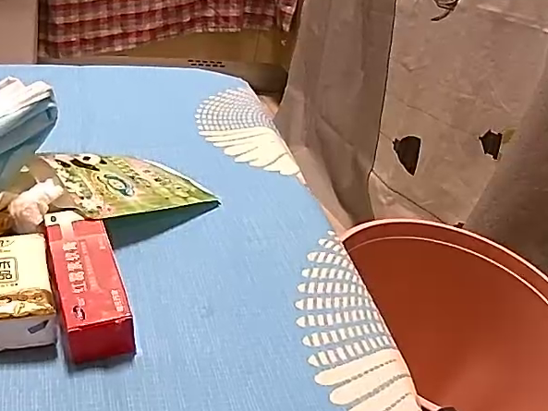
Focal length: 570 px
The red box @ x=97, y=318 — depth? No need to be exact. 27 cm
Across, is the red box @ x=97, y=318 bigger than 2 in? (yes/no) no
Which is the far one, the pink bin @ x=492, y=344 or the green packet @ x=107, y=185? the pink bin
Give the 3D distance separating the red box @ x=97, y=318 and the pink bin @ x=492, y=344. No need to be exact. 41 cm
